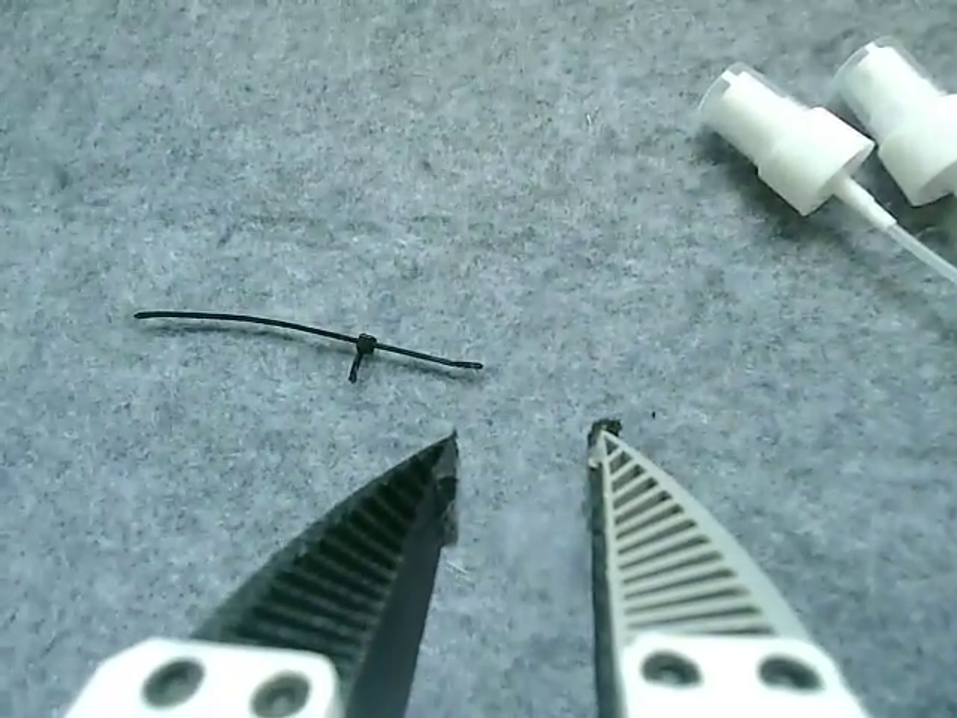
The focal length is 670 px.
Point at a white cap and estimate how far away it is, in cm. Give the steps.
Position in the image: (805, 153)
Edge pixels: (710, 89), (846, 184)
Span in pixels = √((846 − 710)² + (184 − 89)²) = 166 px
True span ≈ 4.3 cm
Depth = focal length × true span ÷ span in pixels = 670 × 4.3 ÷ 166 = 17.4 cm
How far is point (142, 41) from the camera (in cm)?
24.1
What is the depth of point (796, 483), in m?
0.168
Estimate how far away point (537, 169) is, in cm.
20.1
